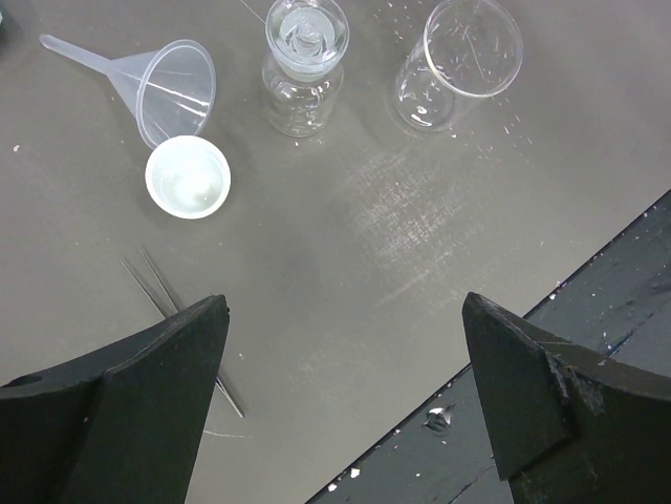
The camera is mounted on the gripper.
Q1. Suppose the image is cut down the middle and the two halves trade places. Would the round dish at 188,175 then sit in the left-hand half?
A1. No.

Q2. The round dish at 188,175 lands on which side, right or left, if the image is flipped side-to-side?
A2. Right.

